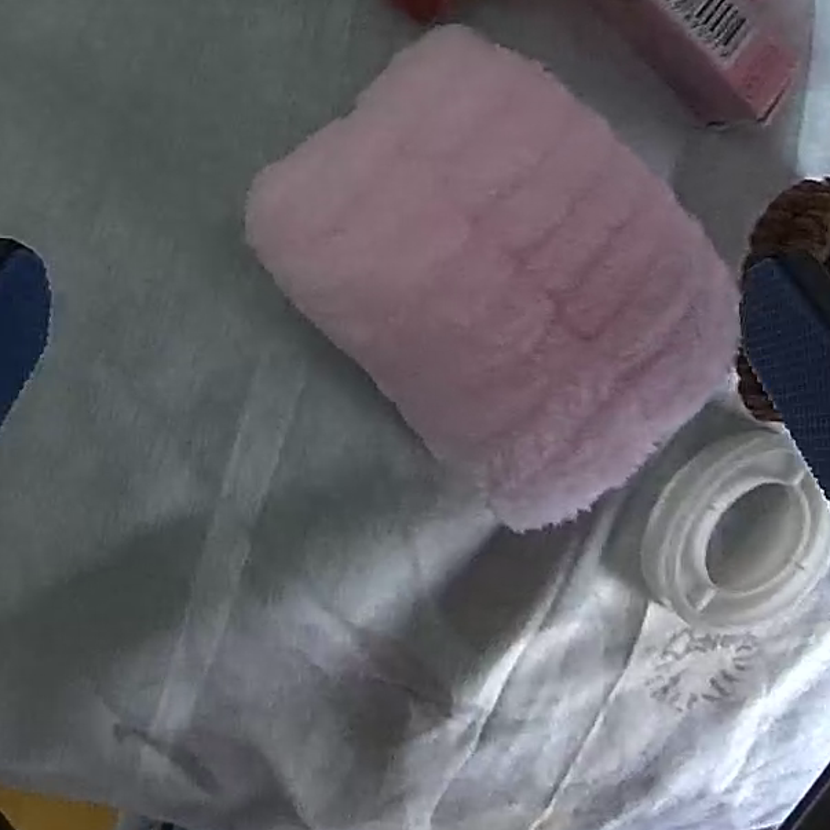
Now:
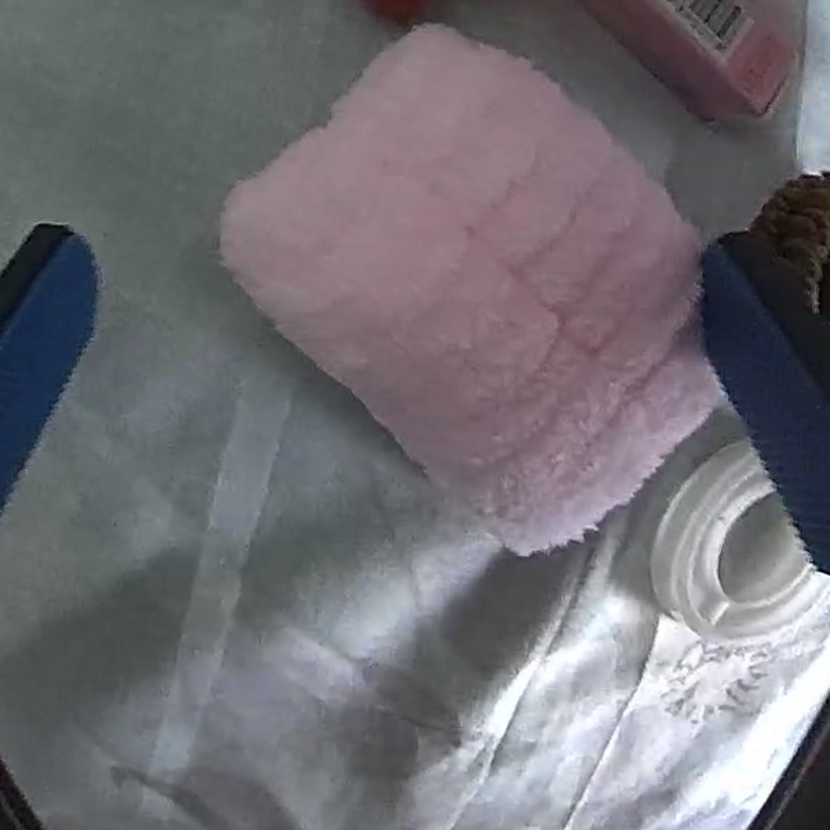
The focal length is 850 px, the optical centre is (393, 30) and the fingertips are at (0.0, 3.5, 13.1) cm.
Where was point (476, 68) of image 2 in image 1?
[491, 66]
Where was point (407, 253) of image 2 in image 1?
[416, 237]
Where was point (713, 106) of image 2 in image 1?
[718, 111]
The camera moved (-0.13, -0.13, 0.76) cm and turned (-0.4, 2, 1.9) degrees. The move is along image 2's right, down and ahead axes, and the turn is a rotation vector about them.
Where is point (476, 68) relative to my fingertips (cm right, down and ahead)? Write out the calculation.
Same point in image 1: (491, 66)
Lens distortion: small
Without the rotation = (491, 66) rotated by (0.4, -2, -1.9) degrees = (462, 57)
Shift in x = 462 - 476 = -14 px
Pixels from centre = 462 - 393 = 69 px
Depth = (focal length * move right - pixels from centre * move ahead) / shift = (850 * (-0.13) - 69 * 0.76) / (-14) = (-110.5 - 52.44) / (-14) = -162.94 / (-14) = 11.6 cm
Right of the camera = (x - centre x) * depth / focal length = (476 - 393) * 11.6 / 850 = 1.1 cm
Down from the camera = (y - centre y) * depth / focal length = (68 - 30) * 11.6 / 850 = 0.5 cm
Offset = (right, down, depth) - fingertips = (1.1, 0.5, 11.6) - (0.0, 3.5, 13.1) = (1.1, -3.0, -1.5) cm
Between the fingers? no
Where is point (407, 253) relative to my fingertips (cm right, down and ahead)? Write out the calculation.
Same point in image 1: (416, 237)
Lens distortion: small
Without the rotation = (416, 237) rotated by (0.4, -2, -1.9) degrees = (393, 230)
Shift in y = 230 - 253 = -23 px
Pixels from centre = 230 - 30 = 200 px
Depth = (focal length * move down - pixels from centre * move ahead) / shift = (850 * (-0.13) - 200 * 0.76) / (-23) = (-110.5 - 152) / (-23) = -262.5 / (-23) = 11.4 cm
Right of the camera = (x - centre x) * depth / focal length = (407 - 393) * 11.4 / 850 = 0.2 cm
Down from the camera = (y - centre y) * depth / focal length = (253 - 30) * 11.4 / 850 = 3.0 cm
Offset = (right, down, depth) - fingertips = (0.2, 3.0, 11.4) - (0.0, 3.5, 13.1) = (0.2, -0.5, -1.7) cm
Between the fingers? yes
